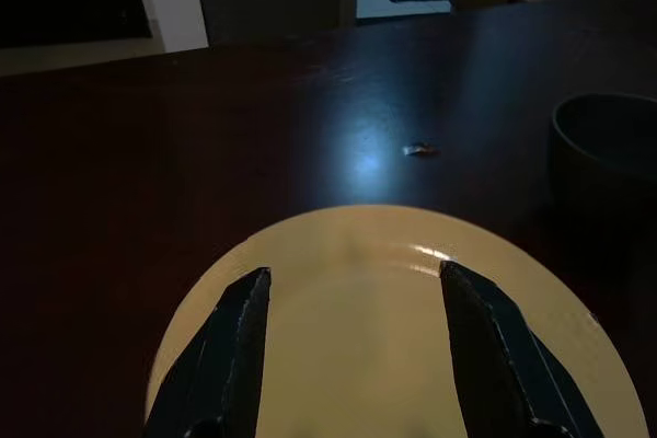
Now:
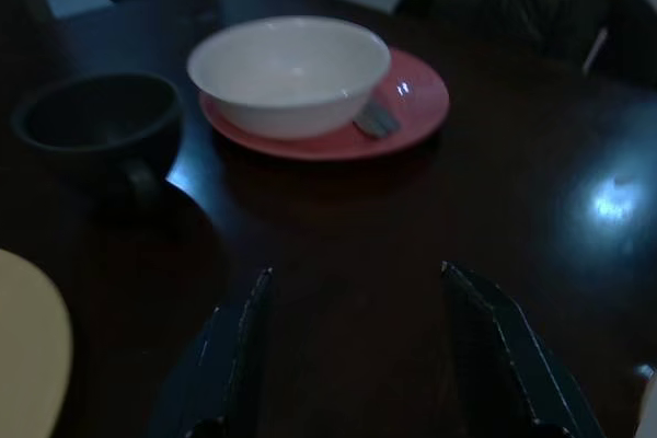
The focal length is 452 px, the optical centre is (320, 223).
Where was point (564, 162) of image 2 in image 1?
out of view
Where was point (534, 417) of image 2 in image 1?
on the gripper
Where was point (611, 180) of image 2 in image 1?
out of view
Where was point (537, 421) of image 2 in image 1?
on the gripper
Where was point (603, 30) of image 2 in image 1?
out of view
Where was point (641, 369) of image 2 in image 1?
out of view
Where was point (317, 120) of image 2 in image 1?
out of view
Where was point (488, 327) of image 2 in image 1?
on the gripper
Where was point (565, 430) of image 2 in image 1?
on the gripper
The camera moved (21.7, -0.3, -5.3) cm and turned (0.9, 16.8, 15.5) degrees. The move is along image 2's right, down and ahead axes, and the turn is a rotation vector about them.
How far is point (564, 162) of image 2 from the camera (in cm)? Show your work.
In image 1: out of view, so can't triangulate
Estimated depth ≈ 37.7 cm
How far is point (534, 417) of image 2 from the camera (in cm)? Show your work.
In image 1: it moves with the camera, so can't triangulate
Estimated depth ≈ 6.4 cm
